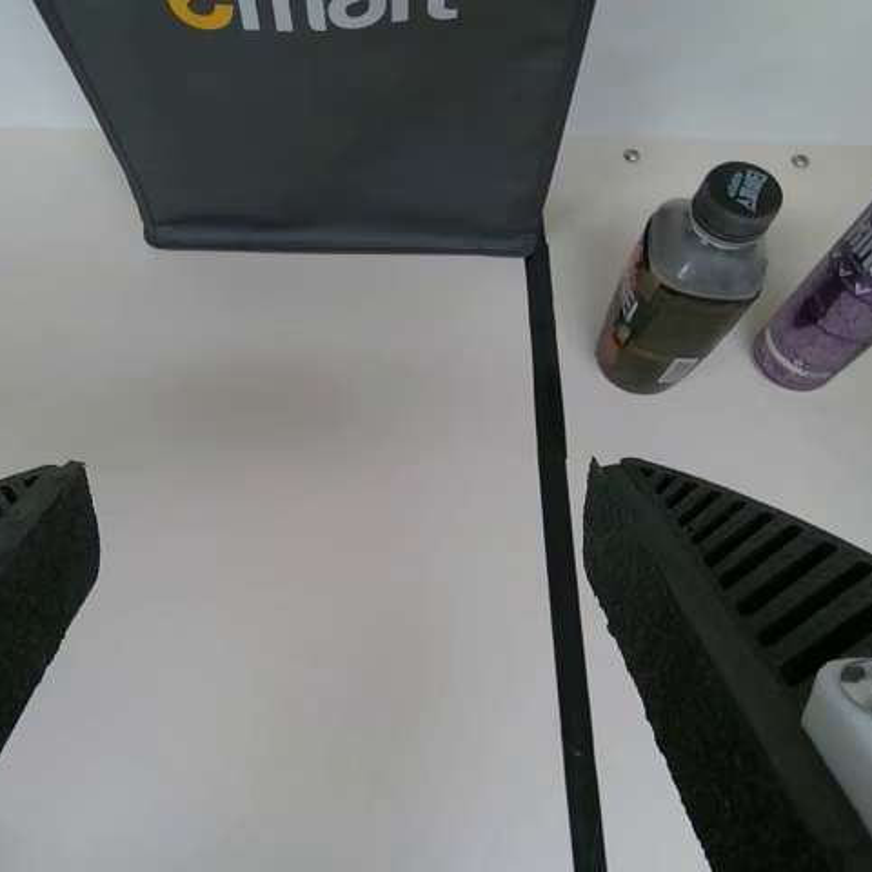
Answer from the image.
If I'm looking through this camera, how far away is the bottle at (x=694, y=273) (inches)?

14.9 inches.

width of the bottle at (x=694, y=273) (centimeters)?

6.9 centimeters.

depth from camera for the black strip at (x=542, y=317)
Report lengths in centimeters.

51.8 centimeters.

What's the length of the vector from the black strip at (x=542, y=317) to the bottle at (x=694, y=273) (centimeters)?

14.9 centimeters.

